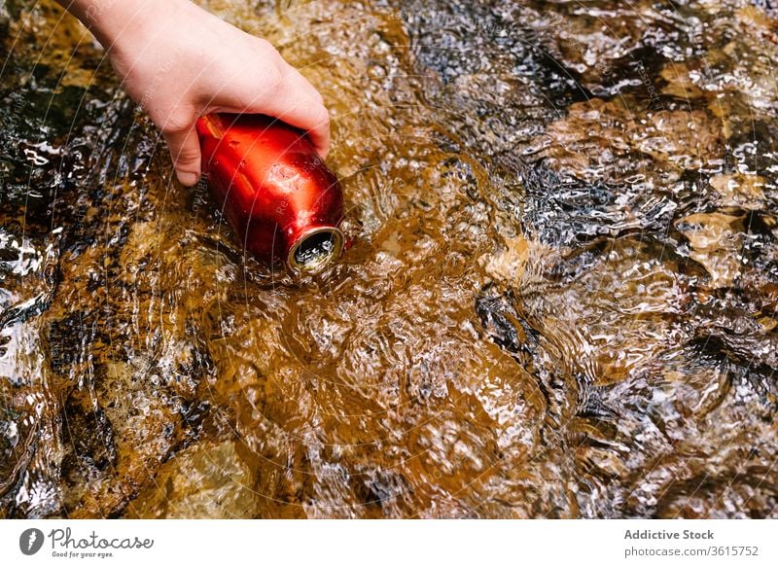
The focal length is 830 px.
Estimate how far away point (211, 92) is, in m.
0.581
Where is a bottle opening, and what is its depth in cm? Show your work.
Position in the image: (316, 250)
Opposite edges: (290, 265), (342, 234)
Apparent size = sqrt((342 - 290)**2 + (265 - 234)**2) = 61 px
True size ~ 4.6 cm
Distance from the camera = focal length * true size / apparent size = 830 * 4.6 / 61 = 62.6 cm
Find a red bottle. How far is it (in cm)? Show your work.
Position in the image: (273, 190)
Opposite edges: (213, 114), (330, 262)
Apparent size = sqrt((330 - 213)**2 + (262 - 114)**2) = 189 px
True size ~ 13.2 cm
Distance from the camera = focal length * true size / apparent size = 830 * 13.2 / 189 = 58.0 cm
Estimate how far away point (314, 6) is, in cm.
78.2
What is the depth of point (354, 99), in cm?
72.0
